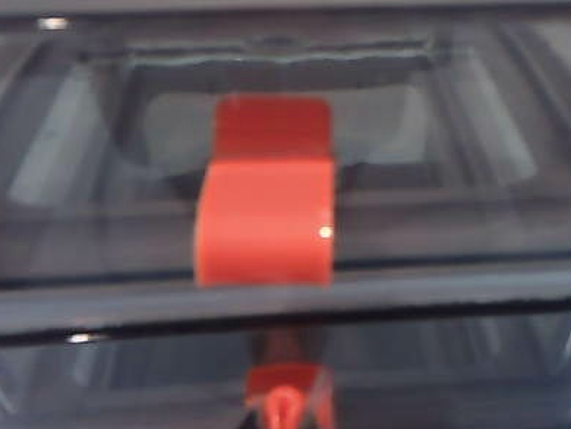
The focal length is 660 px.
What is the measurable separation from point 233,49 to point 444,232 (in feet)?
0.133

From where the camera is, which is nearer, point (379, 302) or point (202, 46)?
point (202, 46)

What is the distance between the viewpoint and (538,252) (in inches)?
3.78

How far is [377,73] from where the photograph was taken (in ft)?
0.253

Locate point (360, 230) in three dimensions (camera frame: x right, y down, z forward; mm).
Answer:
(10, 2, 92)

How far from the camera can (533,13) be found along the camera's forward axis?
76 mm

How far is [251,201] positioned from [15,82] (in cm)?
2.9

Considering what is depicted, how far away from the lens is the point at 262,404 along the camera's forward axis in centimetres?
10.6

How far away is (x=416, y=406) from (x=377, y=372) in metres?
0.013

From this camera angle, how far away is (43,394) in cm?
10.9

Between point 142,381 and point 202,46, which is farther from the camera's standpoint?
point 142,381

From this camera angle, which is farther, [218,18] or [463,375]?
[463,375]

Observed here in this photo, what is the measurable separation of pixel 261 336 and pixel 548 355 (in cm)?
4.9

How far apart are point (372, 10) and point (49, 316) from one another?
0.198 feet

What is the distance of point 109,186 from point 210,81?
0.061ft

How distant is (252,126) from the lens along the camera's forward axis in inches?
3.14

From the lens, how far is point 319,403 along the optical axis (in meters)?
0.109

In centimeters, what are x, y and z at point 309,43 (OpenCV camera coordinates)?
(0.3, -1.9, 7.3)

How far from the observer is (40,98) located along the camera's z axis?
76 millimetres

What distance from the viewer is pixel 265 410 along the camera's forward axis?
99mm

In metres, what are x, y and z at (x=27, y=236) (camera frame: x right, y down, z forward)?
(-0.032, 0.003, 0.087)
